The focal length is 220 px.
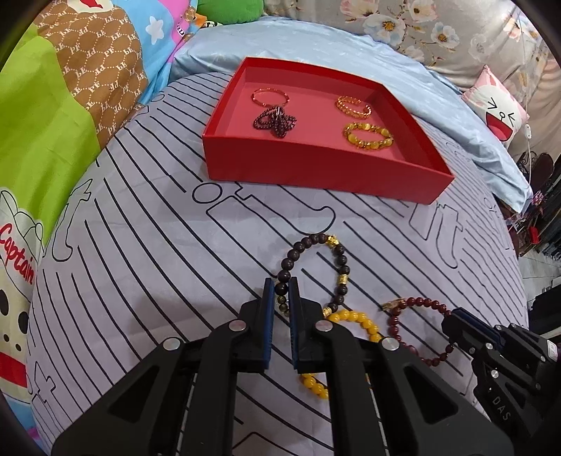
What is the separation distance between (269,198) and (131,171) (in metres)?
0.145

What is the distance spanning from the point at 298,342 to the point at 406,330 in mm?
123

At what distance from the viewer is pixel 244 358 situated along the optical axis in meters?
0.063

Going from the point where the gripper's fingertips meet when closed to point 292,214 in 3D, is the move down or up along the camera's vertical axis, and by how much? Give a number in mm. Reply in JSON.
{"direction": "up", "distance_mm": 46}

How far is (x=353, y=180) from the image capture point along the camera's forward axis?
0.179 m

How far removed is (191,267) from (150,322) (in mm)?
51

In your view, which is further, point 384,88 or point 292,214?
point 384,88

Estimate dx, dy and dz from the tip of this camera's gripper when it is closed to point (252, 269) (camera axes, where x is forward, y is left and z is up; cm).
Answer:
(1.8, 1.9, 0.6)

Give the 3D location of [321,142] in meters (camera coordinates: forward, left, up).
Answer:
(0.230, -0.047, 0.097)

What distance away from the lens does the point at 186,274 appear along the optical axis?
0.138 m

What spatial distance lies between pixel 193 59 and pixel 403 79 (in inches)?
20.62

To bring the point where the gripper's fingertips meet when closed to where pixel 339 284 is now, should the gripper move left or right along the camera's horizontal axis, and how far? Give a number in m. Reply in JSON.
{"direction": "right", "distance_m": 0.043}

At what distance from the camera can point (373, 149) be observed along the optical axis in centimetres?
24.0

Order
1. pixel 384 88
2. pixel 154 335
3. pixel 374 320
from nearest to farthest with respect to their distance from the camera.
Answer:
pixel 154 335 < pixel 374 320 < pixel 384 88

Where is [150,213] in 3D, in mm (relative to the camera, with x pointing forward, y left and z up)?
(156, 107, 13)

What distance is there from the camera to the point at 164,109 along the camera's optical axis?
0.238m

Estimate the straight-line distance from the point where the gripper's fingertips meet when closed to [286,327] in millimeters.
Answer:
31

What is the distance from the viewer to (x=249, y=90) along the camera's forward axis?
282mm

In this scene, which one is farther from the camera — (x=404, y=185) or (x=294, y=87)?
(x=294, y=87)

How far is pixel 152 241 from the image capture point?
14.5cm

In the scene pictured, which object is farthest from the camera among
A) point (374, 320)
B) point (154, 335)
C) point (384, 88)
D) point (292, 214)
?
point (384, 88)

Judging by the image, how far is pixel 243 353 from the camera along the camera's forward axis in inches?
2.60

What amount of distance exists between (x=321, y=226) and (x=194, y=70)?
39.6 cm

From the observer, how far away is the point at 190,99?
256mm

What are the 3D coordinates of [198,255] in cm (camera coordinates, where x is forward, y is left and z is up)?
(14.6, 5.9, -2.0)

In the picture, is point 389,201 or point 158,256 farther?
point 389,201

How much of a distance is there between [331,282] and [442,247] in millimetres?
140
